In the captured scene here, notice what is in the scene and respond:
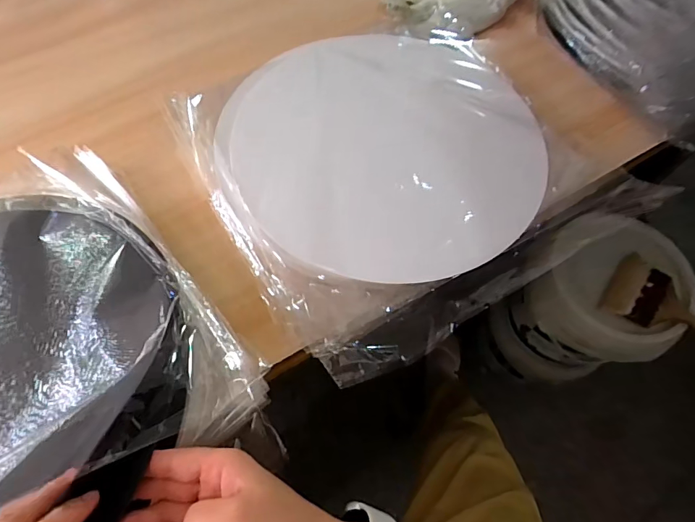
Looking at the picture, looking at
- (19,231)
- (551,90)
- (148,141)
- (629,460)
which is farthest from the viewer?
(629,460)

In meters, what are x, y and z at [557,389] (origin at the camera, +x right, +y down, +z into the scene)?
(0.565, 0.349, 1.231)

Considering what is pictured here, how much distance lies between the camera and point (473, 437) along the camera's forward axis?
0.69 m

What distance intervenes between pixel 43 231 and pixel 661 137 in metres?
0.59

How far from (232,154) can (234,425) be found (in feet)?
0.83

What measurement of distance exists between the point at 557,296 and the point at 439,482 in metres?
0.38

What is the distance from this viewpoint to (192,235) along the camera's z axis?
15.83 inches

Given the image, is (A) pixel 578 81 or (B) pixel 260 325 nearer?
(B) pixel 260 325

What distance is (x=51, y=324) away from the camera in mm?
309

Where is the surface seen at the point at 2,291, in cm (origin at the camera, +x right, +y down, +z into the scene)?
(-27.0, 2.4, 31.3)

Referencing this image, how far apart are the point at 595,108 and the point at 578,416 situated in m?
1.03

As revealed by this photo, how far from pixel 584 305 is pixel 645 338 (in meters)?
0.11

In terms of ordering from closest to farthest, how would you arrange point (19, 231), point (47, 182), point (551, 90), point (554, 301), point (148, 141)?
point (19, 231), point (47, 182), point (148, 141), point (551, 90), point (554, 301)

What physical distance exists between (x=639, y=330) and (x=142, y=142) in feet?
2.65

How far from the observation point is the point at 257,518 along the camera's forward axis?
0.22 meters

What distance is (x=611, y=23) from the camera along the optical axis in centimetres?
46.4

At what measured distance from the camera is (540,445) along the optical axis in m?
1.09

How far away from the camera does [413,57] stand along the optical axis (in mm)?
482

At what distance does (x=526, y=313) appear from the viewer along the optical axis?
0.89 metres

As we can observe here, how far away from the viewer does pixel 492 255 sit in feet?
1.25

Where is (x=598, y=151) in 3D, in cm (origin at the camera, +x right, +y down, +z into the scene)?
(24.0, -10.6, 44.2)

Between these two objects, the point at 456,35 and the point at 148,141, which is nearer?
the point at 148,141
